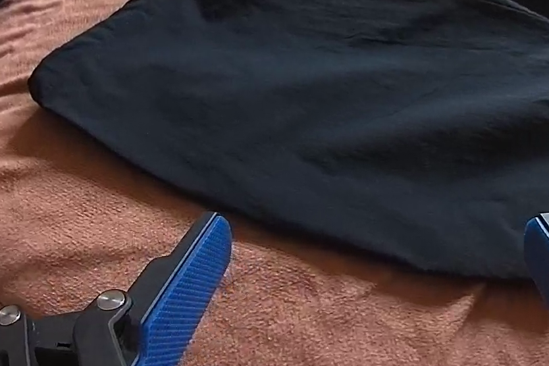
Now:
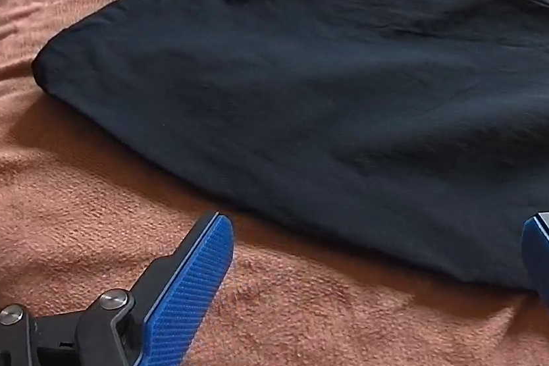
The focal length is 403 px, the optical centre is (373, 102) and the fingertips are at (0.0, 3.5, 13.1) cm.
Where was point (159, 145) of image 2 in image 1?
[144, 151]
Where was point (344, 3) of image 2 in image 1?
[314, 16]
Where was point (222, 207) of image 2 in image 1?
[203, 206]
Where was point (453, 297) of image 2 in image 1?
[414, 286]
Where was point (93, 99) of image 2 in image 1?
[84, 112]
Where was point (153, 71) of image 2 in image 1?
[137, 84]
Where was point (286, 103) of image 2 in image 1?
[259, 110]
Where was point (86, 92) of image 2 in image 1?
[78, 105]
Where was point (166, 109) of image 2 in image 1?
[150, 119]
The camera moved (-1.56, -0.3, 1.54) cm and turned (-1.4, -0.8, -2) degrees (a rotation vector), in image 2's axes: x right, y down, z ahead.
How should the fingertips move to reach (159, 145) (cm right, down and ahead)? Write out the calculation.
In image 1: (144, 151)
Lens distortion: too large to triangulate
Depth by eye ~ 15.8 cm
Right of the camera ~ -9.3 cm
Down from the camera ~ 1.9 cm
Offset = (right, down, depth) - fingertips = (-9.3, 1.9, 15.8) - (0.0, 3.5, 13.1) = (-9.3, -1.6, 2.7) cm
Between the fingers? no
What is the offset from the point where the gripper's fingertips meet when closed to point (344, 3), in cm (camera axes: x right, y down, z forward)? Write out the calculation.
In image 1: (314, 16)
Lens distortion: too large to triangulate
Depth by eye ~ 25.2 cm
Right of the camera = (x - centre x) * depth / focal length = (344 - 373) * 25.2 / 403 = -1.8 cm
Down from the camera = (y - centre y) * depth / focal length = (3 - 102) * 25.2 / 403 = -6.2 cm
Offset = (right, down, depth) - fingertips = (-1.8, -6.2, 25.2) - (0.0, 3.5, 13.1) = (-1.8, -9.7, 12.1) cm
Between the fingers? no
